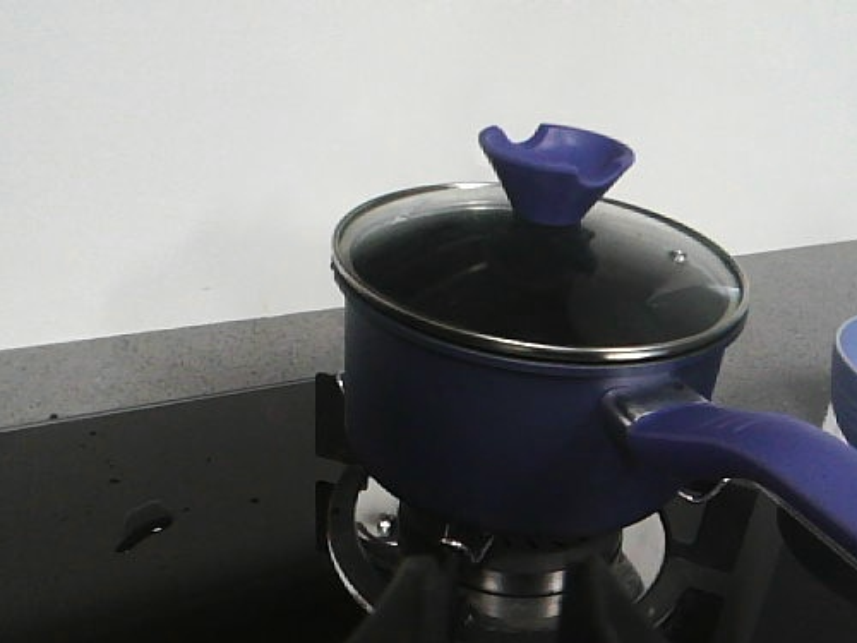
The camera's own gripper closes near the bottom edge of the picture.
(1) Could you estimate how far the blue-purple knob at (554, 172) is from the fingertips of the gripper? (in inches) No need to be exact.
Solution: approx. 8in
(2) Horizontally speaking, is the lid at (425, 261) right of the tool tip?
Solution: no
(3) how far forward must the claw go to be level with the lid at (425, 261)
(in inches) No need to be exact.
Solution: approx. 8in
